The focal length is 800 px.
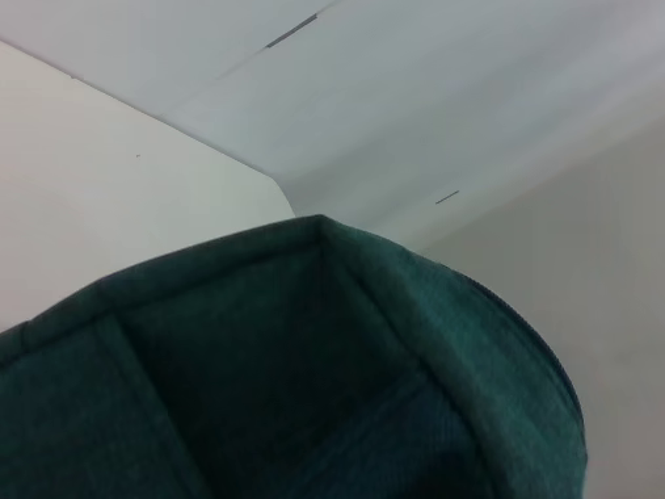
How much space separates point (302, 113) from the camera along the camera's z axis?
2.380 ft

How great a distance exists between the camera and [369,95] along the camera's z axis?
0.755 metres

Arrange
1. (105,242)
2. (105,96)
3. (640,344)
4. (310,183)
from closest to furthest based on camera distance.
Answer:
(105,242) < (105,96) < (310,183) < (640,344)

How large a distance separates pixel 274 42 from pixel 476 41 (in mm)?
251

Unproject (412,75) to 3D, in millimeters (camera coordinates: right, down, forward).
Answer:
(76, -166, 757)

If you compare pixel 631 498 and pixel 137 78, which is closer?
pixel 137 78

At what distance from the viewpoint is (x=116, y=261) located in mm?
449

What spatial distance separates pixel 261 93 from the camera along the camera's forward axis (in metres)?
0.651

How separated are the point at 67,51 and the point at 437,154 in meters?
0.635

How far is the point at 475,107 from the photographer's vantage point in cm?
93.4

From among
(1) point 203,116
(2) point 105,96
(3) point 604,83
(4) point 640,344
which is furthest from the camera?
(4) point 640,344

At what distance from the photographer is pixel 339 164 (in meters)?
0.905

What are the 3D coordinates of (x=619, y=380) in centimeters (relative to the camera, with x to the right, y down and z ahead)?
(56.2, 25.6, 158.7)

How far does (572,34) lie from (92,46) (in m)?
0.553

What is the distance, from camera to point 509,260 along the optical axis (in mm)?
1608

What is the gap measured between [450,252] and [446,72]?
864mm

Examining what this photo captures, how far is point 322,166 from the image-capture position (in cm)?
88.4

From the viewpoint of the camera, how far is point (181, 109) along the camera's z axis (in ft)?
2.014

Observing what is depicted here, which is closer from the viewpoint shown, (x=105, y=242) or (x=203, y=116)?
(x=105, y=242)

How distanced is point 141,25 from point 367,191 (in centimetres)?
59.0

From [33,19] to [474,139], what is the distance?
709 millimetres

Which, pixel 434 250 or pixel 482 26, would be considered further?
pixel 434 250

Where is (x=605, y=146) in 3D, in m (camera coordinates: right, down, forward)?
(0.521, -0.198, 1.536)
